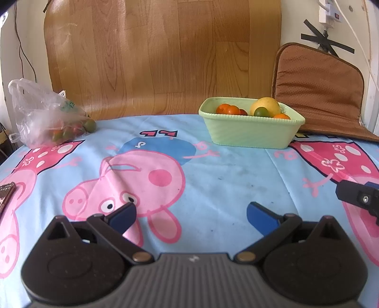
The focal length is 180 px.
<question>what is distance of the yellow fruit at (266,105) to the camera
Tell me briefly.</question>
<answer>30.7 cm.</answer>
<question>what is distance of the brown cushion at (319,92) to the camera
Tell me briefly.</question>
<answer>39.7 cm.</answer>
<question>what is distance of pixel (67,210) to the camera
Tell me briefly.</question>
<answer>16.3 cm.</answer>
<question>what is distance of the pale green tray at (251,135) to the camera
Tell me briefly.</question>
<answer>24.9 cm.</answer>
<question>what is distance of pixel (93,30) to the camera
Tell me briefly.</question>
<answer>35.0 cm.</answer>
